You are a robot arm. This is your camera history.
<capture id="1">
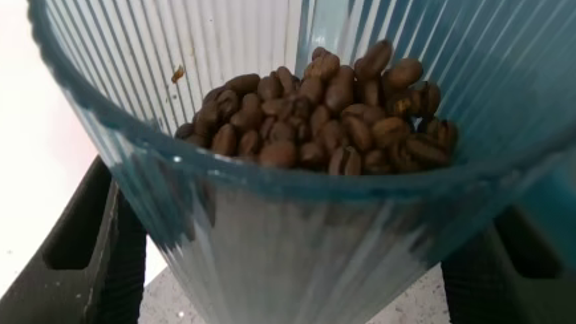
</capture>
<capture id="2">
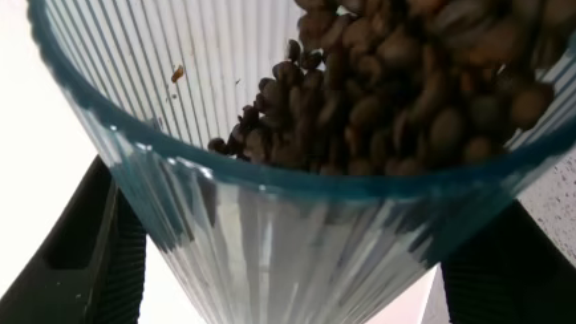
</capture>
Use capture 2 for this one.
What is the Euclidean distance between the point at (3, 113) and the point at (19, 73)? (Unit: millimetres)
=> ~40mm.
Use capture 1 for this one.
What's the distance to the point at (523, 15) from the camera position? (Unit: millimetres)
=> ~95mm.
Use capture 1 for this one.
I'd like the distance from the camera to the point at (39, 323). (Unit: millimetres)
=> ~65mm.
